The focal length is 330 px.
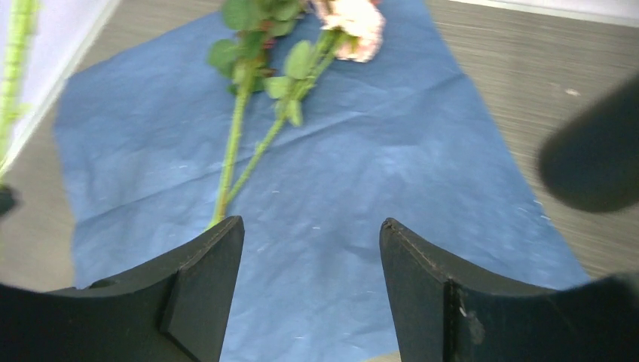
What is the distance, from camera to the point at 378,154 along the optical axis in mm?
388

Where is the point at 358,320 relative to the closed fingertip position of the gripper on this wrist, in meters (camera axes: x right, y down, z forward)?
(0.047, 0.122, 0.188)

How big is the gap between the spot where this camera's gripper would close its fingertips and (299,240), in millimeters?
231

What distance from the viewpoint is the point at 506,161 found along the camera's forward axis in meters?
0.361

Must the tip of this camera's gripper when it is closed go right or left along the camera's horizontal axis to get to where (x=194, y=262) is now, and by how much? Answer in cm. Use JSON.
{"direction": "left", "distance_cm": 3.1}

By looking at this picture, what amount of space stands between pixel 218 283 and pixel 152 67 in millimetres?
493

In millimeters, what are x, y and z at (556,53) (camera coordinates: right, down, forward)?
(293, -159, 391)

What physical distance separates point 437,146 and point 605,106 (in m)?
0.150

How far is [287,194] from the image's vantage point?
0.396 metres

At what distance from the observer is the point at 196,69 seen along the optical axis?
48.5 centimetres

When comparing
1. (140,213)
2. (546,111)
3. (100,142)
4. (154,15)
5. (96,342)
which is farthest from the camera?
(154,15)

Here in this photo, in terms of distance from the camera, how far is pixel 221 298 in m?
0.116

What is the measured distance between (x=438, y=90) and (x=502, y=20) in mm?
134

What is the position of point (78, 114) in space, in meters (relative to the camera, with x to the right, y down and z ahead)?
(-0.346, -0.103, 0.471)

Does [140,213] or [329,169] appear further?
[140,213]

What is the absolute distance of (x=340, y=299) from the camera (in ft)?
1.138

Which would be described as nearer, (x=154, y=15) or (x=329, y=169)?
(x=329, y=169)

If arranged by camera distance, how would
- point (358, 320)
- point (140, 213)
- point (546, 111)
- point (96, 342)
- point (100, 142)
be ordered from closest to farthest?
point (96, 342) → point (358, 320) → point (546, 111) → point (140, 213) → point (100, 142)

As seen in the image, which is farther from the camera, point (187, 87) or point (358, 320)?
point (187, 87)

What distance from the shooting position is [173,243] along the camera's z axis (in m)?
0.404

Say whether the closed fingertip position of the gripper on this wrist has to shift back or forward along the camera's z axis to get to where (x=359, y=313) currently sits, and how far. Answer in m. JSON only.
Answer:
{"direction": "forward", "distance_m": 0.190}

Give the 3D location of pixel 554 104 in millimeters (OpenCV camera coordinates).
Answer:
(277, -93, 373)

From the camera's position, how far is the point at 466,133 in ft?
1.234

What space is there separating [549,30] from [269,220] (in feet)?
1.379

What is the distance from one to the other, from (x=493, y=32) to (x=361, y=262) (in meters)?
0.338

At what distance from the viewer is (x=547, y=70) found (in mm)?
387

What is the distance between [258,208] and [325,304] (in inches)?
5.40
